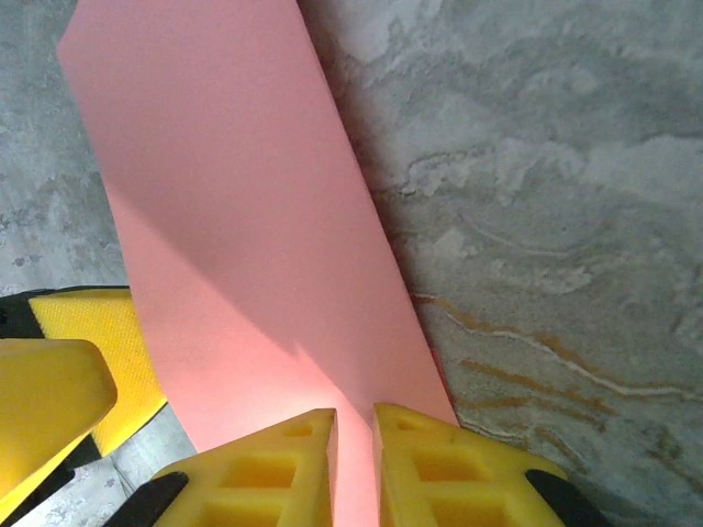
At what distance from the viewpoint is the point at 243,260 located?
113 millimetres

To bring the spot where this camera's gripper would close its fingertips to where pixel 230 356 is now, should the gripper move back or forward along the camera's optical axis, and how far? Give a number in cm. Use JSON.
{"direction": "forward", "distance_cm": 3.5}

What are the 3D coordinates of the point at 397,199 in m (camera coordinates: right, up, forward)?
(0.007, 0.011, 0.071)

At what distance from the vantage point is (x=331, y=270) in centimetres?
8.9

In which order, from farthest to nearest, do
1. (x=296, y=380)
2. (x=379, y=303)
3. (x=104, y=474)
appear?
1. (x=104, y=474)
2. (x=296, y=380)
3. (x=379, y=303)

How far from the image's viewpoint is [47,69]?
205mm

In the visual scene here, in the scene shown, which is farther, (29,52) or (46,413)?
(29,52)

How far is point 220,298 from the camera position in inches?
4.93

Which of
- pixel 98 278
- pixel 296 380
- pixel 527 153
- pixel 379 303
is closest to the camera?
pixel 527 153

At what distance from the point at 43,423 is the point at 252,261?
5.4cm

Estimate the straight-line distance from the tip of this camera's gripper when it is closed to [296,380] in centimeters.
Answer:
2.4

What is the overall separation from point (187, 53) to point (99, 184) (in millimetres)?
128

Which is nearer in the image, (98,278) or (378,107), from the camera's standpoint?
(378,107)

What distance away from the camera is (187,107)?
0.112m

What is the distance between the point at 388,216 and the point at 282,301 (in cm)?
4.2

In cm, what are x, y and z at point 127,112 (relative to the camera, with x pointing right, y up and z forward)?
(-7.3, 4.9, 13.8)

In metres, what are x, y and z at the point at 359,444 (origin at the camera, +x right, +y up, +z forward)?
(0.002, -0.042, 0.101)

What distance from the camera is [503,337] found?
0.212 ft

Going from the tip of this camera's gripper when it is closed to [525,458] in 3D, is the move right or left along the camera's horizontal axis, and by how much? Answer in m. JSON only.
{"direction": "right", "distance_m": 0.026}

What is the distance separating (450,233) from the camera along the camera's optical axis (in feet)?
0.215

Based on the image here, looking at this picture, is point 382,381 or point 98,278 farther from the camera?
point 98,278

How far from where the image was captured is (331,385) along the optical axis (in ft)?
0.333

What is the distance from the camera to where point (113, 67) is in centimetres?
13.4

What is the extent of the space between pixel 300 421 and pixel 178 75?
3.57 inches

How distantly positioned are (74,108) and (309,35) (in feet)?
0.564

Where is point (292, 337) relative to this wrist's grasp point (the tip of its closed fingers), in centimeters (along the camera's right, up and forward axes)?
(-1.6, 1.7, 1.3)
